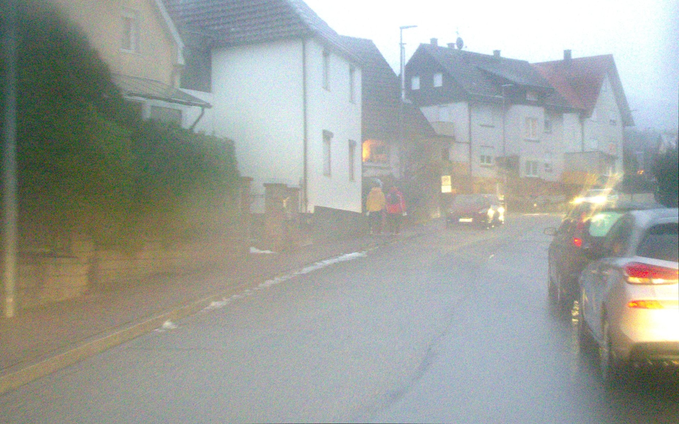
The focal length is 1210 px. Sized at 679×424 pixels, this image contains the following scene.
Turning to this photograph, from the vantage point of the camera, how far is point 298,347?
12106 millimetres

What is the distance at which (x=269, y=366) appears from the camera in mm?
10794

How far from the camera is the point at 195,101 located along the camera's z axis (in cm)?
3248

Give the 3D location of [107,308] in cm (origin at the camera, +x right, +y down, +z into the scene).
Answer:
(-278, 122, 1464)

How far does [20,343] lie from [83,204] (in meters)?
3.47

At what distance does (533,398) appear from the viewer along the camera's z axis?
9340 millimetres

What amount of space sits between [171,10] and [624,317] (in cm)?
2623

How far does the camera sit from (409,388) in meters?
9.81

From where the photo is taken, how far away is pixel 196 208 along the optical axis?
20.8m

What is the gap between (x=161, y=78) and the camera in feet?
111

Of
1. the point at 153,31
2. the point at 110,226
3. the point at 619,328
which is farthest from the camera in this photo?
the point at 153,31

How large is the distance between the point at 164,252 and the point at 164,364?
362 inches

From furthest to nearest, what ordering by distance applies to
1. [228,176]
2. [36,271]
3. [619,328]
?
[228,176] > [36,271] > [619,328]

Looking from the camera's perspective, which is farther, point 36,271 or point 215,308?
point 215,308

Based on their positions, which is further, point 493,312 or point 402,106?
point 402,106

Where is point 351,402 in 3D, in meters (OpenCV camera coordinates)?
(0.11, 1.45, 9.07)

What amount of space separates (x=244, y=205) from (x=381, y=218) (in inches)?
629

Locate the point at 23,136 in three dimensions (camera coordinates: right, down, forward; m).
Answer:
(-3.82, -0.86, 14.75)

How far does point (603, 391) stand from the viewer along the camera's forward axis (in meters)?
9.62

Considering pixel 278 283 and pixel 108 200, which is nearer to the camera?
pixel 108 200

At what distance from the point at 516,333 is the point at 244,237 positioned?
12.2 m

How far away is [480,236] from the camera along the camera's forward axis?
161 ft

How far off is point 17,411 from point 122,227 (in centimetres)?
903
